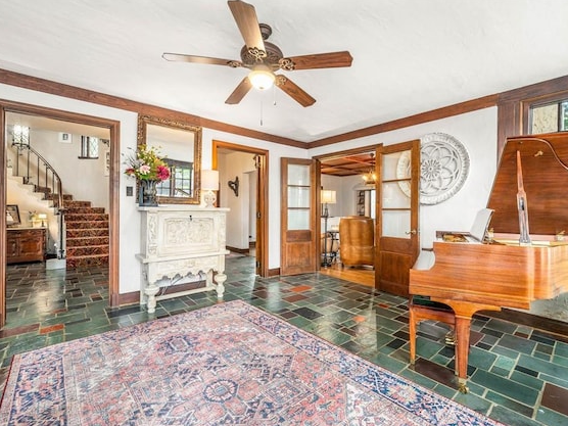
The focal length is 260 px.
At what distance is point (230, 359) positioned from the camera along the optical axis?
2.18 m

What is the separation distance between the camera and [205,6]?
1.83m

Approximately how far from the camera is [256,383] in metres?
1.86

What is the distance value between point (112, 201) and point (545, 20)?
457 cm

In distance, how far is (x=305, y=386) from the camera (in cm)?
180

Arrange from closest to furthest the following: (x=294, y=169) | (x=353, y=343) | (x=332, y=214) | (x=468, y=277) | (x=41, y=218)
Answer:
(x=468, y=277) → (x=353, y=343) → (x=294, y=169) → (x=41, y=218) → (x=332, y=214)

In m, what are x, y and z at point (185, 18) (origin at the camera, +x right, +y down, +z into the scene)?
(-0.72, -1.43, 1.98)

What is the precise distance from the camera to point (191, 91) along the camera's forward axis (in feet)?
10.5

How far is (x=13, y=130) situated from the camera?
6742 millimetres

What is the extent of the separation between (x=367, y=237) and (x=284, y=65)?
409cm

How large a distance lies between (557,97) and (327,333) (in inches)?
135

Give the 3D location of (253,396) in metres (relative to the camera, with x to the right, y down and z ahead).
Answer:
(-0.19, 1.19, 1.72)

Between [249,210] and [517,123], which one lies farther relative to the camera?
[249,210]

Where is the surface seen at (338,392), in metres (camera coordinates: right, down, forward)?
(0.37, 1.19, 1.73)

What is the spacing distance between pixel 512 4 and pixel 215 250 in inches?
151

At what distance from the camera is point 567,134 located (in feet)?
5.33

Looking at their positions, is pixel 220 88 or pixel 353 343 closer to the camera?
pixel 353 343

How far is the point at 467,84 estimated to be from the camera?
109 inches

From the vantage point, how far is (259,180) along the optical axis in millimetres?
5033

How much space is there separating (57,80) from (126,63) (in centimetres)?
104

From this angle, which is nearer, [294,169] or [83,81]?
[83,81]

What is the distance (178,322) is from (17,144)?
22.8ft

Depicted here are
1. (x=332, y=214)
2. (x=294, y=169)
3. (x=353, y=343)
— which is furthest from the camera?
(x=332, y=214)
